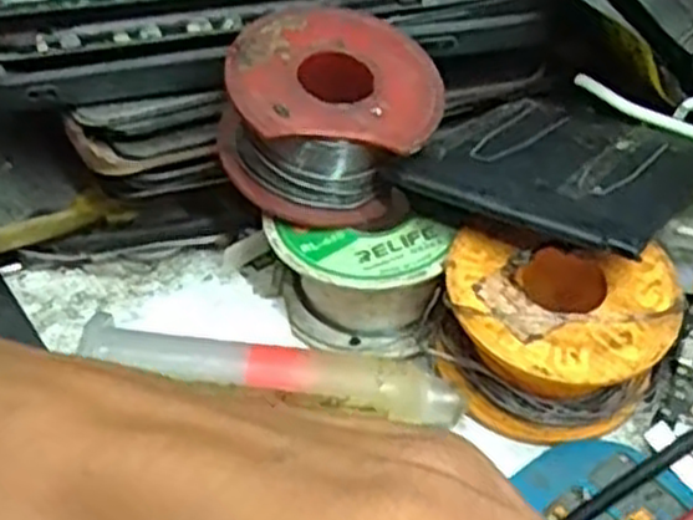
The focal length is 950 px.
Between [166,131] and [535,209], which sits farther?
[166,131]

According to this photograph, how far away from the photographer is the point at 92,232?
26.0 centimetres

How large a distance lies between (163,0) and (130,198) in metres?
0.053

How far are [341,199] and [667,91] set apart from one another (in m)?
0.101

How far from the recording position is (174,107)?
24.5cm

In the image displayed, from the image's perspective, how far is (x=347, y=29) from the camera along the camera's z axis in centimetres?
23.8

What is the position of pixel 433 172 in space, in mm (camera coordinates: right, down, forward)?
(21, -21, 229)

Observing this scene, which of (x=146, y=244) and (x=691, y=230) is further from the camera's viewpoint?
(x=146, y=244)

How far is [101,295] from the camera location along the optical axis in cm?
25.7

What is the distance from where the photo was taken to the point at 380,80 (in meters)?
0.230

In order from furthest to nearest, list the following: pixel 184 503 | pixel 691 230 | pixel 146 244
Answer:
pixel 146 244 → pixel 691 230 → pixel 184 503

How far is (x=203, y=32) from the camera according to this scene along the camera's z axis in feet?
0.839

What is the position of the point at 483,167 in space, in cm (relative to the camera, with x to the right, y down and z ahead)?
(3.3, -2.3, 23.1)

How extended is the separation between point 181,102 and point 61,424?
0.453ft

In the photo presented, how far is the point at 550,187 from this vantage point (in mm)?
222

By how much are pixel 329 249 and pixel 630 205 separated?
7.1 cm

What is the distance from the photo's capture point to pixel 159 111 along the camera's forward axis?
244 millimetres

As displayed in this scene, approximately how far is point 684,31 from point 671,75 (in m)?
0.013

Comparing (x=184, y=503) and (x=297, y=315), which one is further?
(x=297, y=315)

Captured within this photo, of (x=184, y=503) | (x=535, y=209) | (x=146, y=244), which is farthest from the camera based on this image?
(x=146, y=244)

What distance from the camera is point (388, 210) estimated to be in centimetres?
23.7

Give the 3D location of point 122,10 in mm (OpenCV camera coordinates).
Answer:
(-58, -65, 247)

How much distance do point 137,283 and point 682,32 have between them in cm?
16.3
